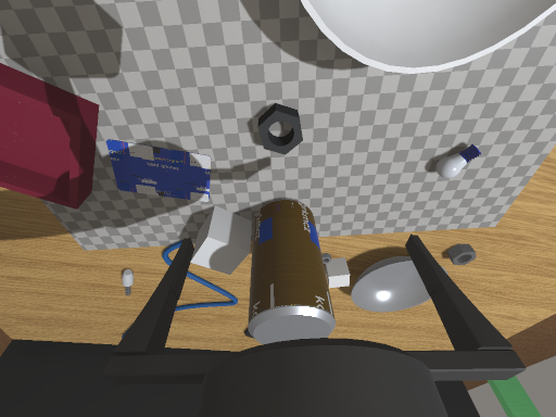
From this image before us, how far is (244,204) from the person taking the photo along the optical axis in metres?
0.264

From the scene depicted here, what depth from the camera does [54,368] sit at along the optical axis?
0.452 meters

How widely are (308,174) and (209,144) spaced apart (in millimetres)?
95

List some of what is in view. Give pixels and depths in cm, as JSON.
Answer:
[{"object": "nut", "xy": [285, 140], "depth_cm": 20.9}, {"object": "card", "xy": [160, 171], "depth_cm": 23.3}, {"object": "tray", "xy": [46, 139], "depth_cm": 20.7}, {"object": "can", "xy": [288, 276], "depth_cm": 18.7}, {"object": "block", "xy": [223, 241], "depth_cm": 23.6}, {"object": "bulb", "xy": [456, 162], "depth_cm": 22.1}]

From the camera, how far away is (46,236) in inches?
11.20

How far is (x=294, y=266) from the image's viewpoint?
19.4cm

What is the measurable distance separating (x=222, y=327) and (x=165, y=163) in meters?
0.334

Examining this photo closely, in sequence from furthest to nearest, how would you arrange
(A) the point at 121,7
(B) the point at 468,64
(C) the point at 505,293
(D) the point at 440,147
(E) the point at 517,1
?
(C) the point at 505,293
(D) the point at 440,147
(B) the point at 468,64
(A) the point at 121,7
(E) the point at 517,1

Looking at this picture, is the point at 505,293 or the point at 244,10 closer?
the point at 244,10

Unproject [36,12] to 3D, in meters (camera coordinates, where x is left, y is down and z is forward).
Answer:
(0.149, -0.121, 0.156)

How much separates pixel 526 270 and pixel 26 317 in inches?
29.97

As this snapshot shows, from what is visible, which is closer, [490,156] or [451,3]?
[451,3]

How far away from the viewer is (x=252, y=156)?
227mm

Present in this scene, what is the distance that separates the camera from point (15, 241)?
288mm

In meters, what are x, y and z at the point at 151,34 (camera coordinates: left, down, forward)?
(0.083, -0.114, 0.166)

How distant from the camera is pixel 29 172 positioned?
0.223m

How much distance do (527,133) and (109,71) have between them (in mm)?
341

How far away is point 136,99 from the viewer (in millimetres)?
192
